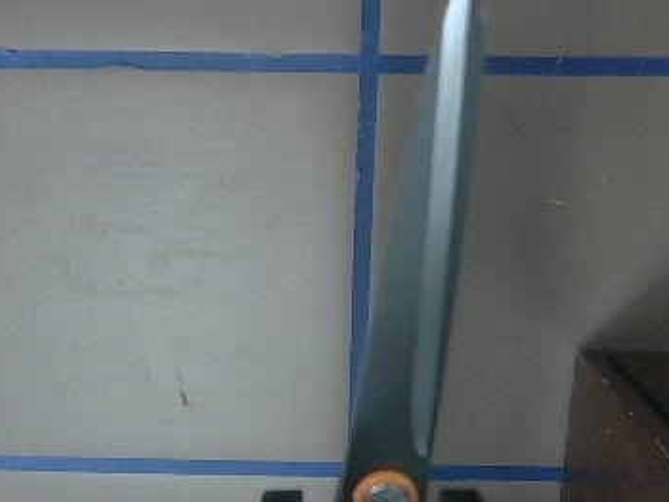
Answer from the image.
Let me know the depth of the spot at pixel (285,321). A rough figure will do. 51 centimetres from the camera.
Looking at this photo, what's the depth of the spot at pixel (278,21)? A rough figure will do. The camera is 48 centimetres from the spot at pixel (278,21).
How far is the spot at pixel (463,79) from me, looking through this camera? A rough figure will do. 13 centimetres.
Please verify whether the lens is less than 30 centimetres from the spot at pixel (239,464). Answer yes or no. no
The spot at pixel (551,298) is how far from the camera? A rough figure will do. Depth: 51 centimetres.
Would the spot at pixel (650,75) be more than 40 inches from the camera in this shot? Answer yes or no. no
